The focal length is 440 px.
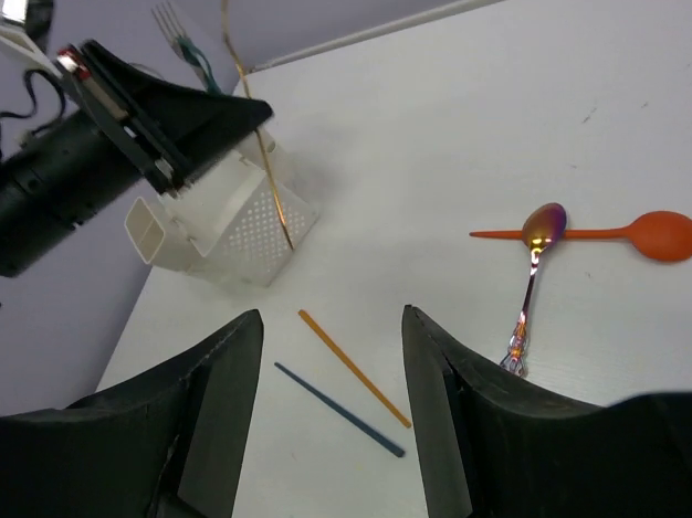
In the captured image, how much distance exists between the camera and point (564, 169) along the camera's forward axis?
390mm

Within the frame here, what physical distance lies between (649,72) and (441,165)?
19.9 centimetres

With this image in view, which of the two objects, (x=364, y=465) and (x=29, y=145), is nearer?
(x=29, y=145)

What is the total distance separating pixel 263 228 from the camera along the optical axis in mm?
506

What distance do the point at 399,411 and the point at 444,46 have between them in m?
0.45

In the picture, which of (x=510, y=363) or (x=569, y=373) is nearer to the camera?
(x=569, y=373)

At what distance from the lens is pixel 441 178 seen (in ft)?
1.53

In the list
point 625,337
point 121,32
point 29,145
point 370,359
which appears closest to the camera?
point 29,145

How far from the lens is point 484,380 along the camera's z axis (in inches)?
3.28

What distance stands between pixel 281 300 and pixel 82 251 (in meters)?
0.39

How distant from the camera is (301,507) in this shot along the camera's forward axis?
0.40 meters

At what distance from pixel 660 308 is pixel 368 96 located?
0.44m

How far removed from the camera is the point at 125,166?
270 mm

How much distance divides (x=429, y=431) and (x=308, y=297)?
16.16 inches

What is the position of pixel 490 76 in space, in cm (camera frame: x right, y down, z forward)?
(16.2, -20.4, 48.7)

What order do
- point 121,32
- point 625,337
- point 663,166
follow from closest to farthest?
point 625,337, point 663,166, point 121,32

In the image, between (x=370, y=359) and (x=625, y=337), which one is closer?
(x=625, y=337)

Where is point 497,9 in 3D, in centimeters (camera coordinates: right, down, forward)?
(18.5, -30.4, 52.8)

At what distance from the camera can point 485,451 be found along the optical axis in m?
0.06

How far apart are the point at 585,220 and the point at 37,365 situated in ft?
2.50

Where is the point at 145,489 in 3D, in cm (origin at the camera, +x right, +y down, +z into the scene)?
(-2.9, 3.4, 6.3)

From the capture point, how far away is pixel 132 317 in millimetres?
723

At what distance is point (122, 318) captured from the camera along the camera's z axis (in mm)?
752
